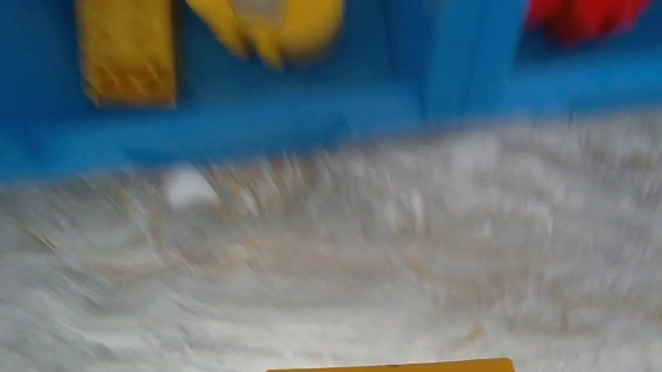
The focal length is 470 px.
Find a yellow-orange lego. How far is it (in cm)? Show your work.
Position in the image: (125, 19)
Opposite edges: (79, 36), (173, 30)
Span in pixels = √((173 - 79)² + (36 - 30)²) = 94 px
Real span ≈ 3.5 cm
Depth = focal length × real span / span in pixels = 470 × 3.5 / 94 = 17.5 cm
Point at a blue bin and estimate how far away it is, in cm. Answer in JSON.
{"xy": [306, 114], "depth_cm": 15.7}
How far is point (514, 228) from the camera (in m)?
0.226
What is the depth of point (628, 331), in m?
0.237
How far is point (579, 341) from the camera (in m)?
0.235
